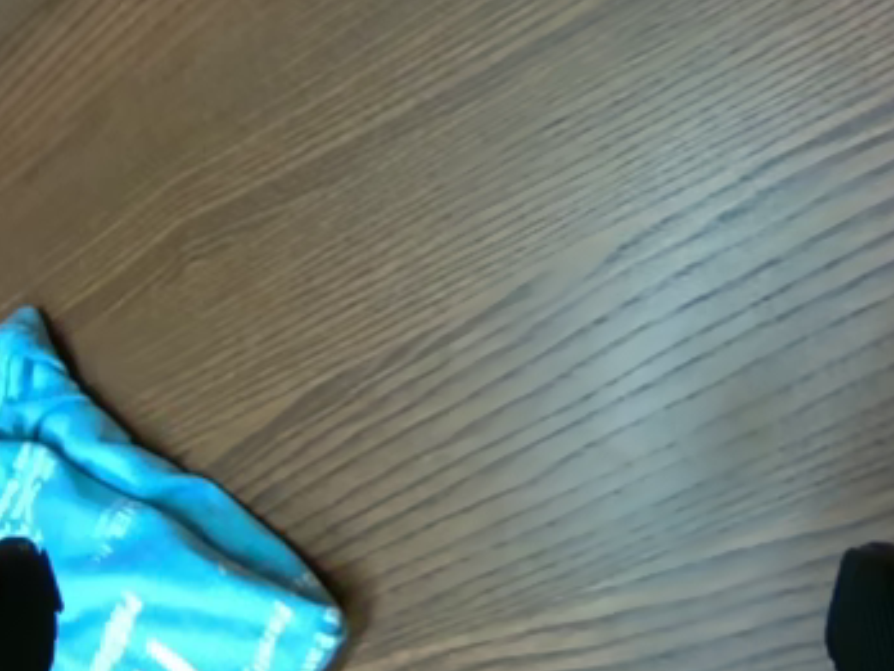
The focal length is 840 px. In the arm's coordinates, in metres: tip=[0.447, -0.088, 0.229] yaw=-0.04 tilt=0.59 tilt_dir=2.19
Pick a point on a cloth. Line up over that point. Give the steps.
Cloth: at (201, 618)
Where the gripper would land: (685, 391)
Error right in the image ~ -0.201 m
Error up in the image ~ -0.106 m
Image right, in the arm's axes = (cos(yaw), sin(yaw)) = (cos(-0.04), sin(-0.04)) = (0.999, -0.040)
Image up, in the arm's axes = (-sin(yaw), cos(yaw)) = (0.040, 0.999)
Move = error right * image right + error up * image up = -0.201 * (0.999, -0.040) + (-0.106) * (0.040, 0.999) = (-0.205, -0.098) m
New position = tip + move = (0.447, -0.088) + (-0.205, -0.098) = (0.242, -0.186) m
Length of the move = sqrt((-0.205)**2 + (-0.098)**2) = 0.227 m
Already lined up (within 0.02 m)? 0.227 >= 0.02, so no
